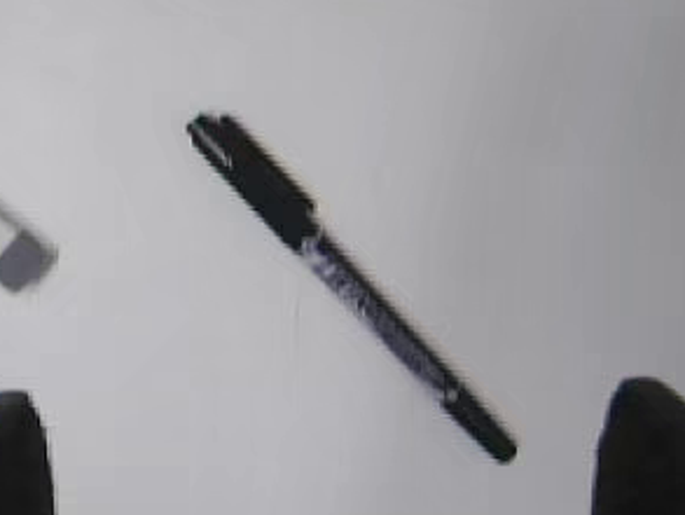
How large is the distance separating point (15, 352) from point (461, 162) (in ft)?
0.471

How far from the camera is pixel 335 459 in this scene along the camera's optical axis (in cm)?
35.0

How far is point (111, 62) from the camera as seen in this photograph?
1.075 feet

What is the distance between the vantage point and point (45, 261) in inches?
13.28

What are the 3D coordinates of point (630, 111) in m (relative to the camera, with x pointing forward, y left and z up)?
(0.335, -0.084, 0.043)

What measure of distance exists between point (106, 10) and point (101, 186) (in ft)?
0.164

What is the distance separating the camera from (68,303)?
1.115 ft

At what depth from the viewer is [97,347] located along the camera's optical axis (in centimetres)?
34.2

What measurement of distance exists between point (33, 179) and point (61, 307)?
3.9 centimetres

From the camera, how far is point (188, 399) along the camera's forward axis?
34.6 centimetres

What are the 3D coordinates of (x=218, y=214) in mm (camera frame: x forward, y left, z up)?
(336, 36, 13)

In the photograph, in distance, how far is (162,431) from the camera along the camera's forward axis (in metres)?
0.347

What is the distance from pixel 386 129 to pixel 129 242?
8.2cm

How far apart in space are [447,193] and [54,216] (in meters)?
0.115

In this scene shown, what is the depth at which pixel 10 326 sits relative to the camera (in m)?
0.340

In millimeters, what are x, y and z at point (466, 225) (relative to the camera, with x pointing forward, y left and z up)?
(339, -37, 9)

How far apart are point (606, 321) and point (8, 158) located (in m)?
0.183

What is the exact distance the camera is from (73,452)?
1.141 feet
